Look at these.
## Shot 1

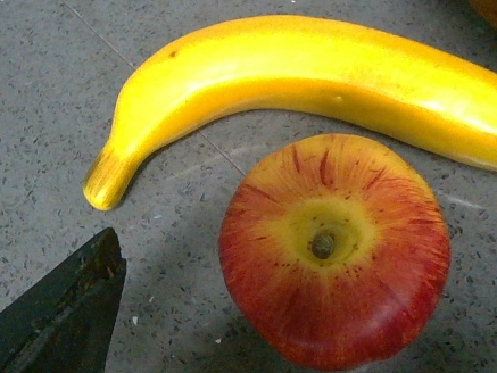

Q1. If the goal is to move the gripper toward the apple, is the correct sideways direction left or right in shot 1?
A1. right

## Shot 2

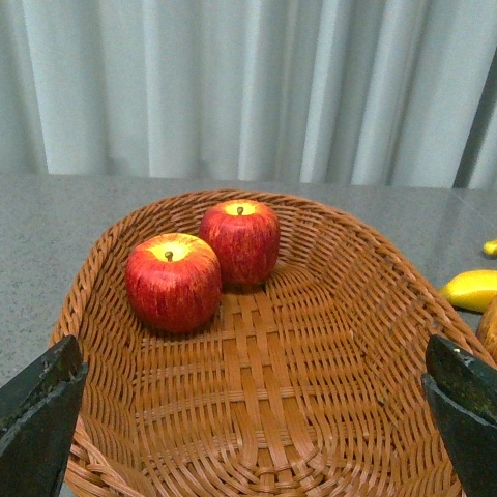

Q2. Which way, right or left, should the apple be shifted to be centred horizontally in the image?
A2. right

